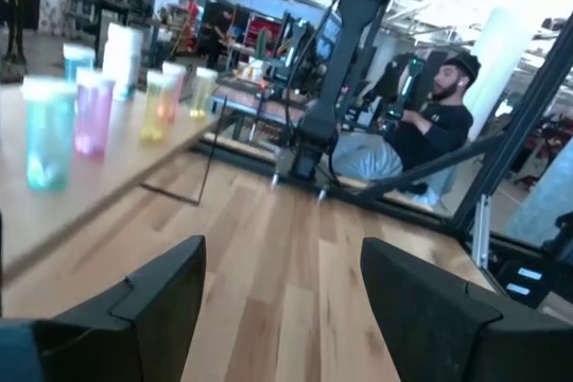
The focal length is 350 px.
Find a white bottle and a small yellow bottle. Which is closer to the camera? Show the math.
White bottle: pixel (125, 37), depth ≈ 41.7 cm
Small yellow bottle: pixel (161, 81), depth ≈ 31.2 cm
Depths: 31.2 < 41.7
Closer to the camera: small yellow bottle
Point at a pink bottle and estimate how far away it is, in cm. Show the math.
Position in the image: (94, 84)
Opposite edges: (92, 155), (95, 71)
Apparent size = √((95 − 92)² + (155 − 71)²) = 84 px
Physical size ≈ 6.2 cm
Depth = focal length × physical size ÷ apparent size = 350 × 6.2 ÷ 84 = 25.8 cm
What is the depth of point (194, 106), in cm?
46.5
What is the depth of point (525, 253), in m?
0.73
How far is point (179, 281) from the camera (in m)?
0.08
